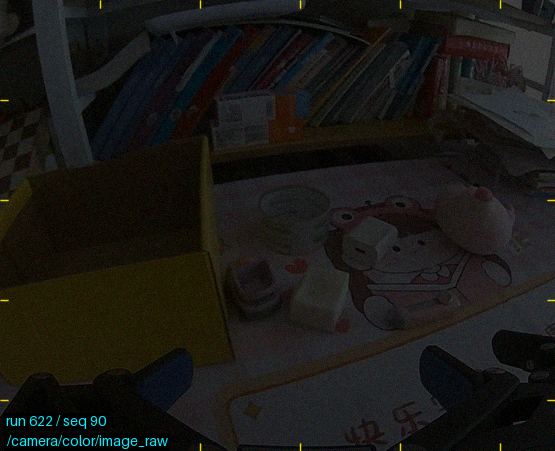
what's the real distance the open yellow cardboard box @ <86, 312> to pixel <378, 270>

Approx. 28.3 centimeters.

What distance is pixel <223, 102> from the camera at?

Approx. 49.7 centimeters.

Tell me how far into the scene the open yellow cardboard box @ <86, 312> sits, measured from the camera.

Approx. 21.7 centimeters.

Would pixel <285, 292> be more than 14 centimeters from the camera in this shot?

Yes.

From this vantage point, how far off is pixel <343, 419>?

Approx. 22.7 centimeters.

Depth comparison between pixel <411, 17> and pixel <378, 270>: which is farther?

Pixel <411, 17>.

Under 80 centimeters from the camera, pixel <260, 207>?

Yes.

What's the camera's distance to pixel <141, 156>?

Approx. 37.5 centimeters.

